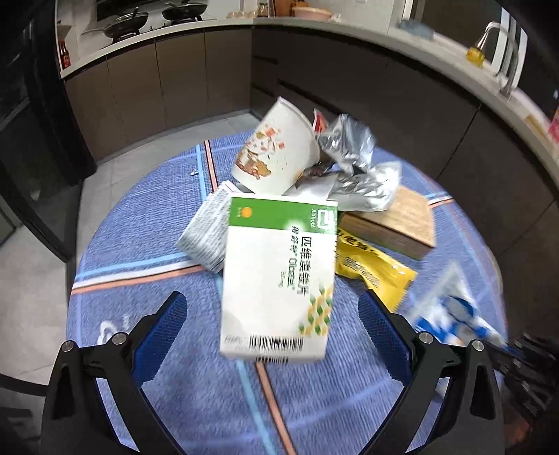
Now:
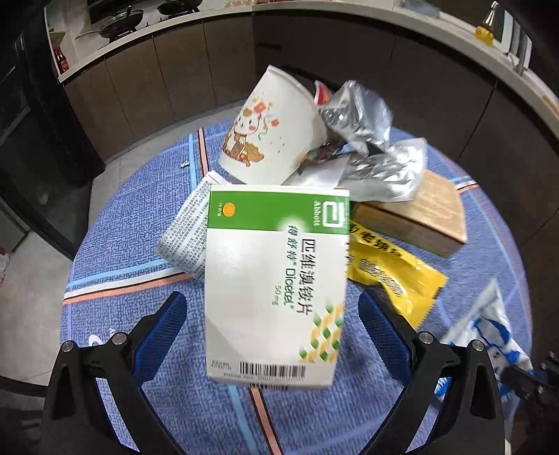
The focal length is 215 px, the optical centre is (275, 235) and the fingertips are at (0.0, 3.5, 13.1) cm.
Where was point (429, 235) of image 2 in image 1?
[401, 239]
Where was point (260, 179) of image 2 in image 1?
[266, 189]
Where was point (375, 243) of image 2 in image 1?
[356, 245]
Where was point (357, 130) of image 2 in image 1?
[346, 155]
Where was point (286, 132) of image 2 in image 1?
[289, 153]
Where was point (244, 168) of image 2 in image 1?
[254, 180]
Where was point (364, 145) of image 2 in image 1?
[350, 166]
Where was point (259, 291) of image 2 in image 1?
[268, 275]
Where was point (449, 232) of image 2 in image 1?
[419, 238]
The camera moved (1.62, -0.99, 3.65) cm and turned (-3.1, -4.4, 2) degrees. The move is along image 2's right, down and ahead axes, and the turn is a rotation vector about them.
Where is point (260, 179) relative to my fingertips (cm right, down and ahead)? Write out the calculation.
Same point in image 1: (266, 189)
Lens distortion: small
Corrected for the turn = (266, 189) rotated by (3.1, 4.4, -2) degrees = (281, 177)
Parallax in x = 281 - 260 = 21 px
Pixels from centre = 281 - 275 = 6 px
Depth = (focal length × move right - pixels from centre × move ahead) / parallax = (215 × 1.62 - 6 × 3.65) / 21 = (348.3 - 21.9) / 21 = 326.4 / 21 = 15.5 cm
Right of the camera = (x - centre x) × depth / focal length = (260 - 275) × 15.5 / 215 = -1.1 cm
Down from the camera = (y - centre y) × depth / focal length = (179 - 235) × 15.5 / 215 = -4.0 cm
Offset = (right, down, depth) - fingertips = (-1.1, -4.0, 15.5) - (0.0, 3.5, 13.1) = (-1.1, -7.5, 2.4) cm
Between the fingers? no
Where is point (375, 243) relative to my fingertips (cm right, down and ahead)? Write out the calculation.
Same point in image 1: (356, 245)
Lens distortion: small
Corrected for the turn = (356, 245) rotated by (3.1, 4.4, -2) degrees = (375, 230)
Parallax in y = 230 - 243 = -13 px
Pixels from centre = 230 - 235 = -5 px
Depth = (focal length × move down - pixels from centre × move ahead) / parallax = (215 × (-0.99) - (-5) × 3.65) / (-13) = (-212.85 - (-18.25)) / (-13) = -194.6 / (-13) = 15.0 cm
Right of the camera ≈ 7.6 cm
Down from the camera ≈ 0.6 cm
Offset = (right, down, depth) - fingertips = (7.6, 0.6, 15.0) - (0.0, 3.5, 13.1) = (7.6, -2.9, 1.9) cm
Between the fingers? no
